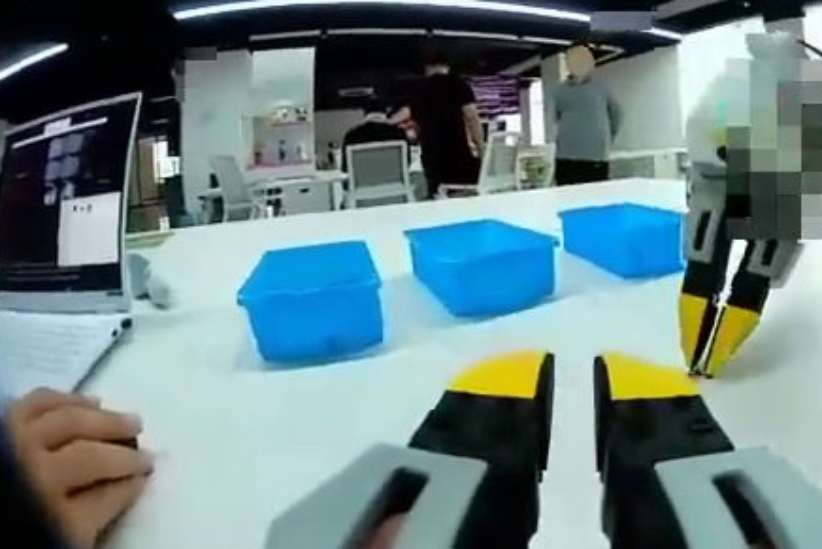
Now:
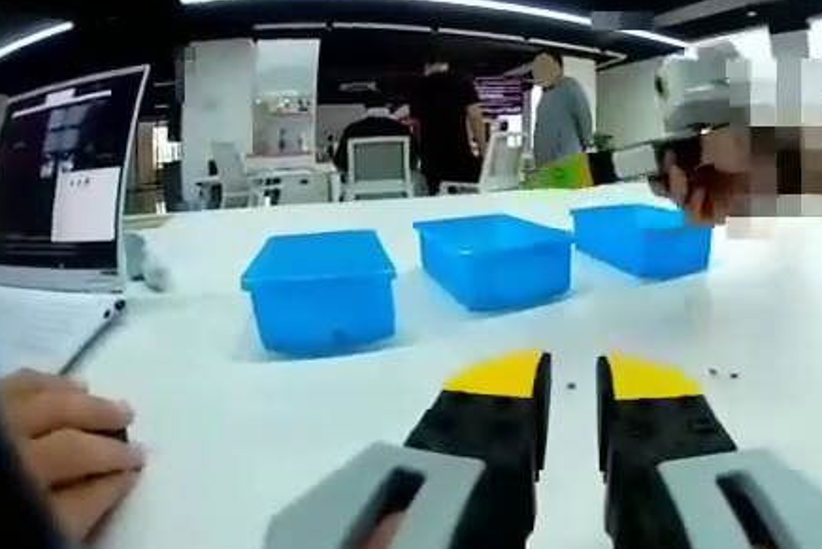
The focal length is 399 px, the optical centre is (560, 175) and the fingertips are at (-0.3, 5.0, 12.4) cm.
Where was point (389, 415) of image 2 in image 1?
[386, 419]
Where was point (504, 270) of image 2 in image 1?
[491, 275]
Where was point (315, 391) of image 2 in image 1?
[310, 397]
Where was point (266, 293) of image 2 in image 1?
[261, 307]
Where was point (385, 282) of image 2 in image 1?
[373, 291]
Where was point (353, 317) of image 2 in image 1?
[344, 327]
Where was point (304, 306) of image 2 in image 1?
[298, 318]
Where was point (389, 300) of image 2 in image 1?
[377, 310]
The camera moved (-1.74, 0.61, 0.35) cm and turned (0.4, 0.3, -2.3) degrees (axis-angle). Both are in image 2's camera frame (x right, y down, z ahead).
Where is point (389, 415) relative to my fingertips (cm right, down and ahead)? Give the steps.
Same point in image 1: (386, 419)
Lens distortion: too large to triangulate
Depth ≈ 16.9 cm
Right of the camera ≈ -9.1 cm
Down from the camera ≈ 12.7 cm
Offset = (right, down, depth) - fingertips = (-9.1, 12.7, 16.9) - (-0.3, 5.0, 12.4) = (-8.8, 7.7, 4.5) cm
Is that point where the fingertips would close? no
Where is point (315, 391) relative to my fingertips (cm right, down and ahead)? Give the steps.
Same point in image 1: (310, 397)
Lens distortion: too large to triangulate
Depth ≈ 17.7 cm
Right of the camera ≈ -14.5 cm
Down from the camera ≈ 12.7 cm
Offset = (right, down, depth) - fingertips = (-14.5, 12.7, 17.7) - (-0.3, 5.0, 12.4) = (-14.2, 7.7, 5.3) cm
Is that point where the fingertips would close? no
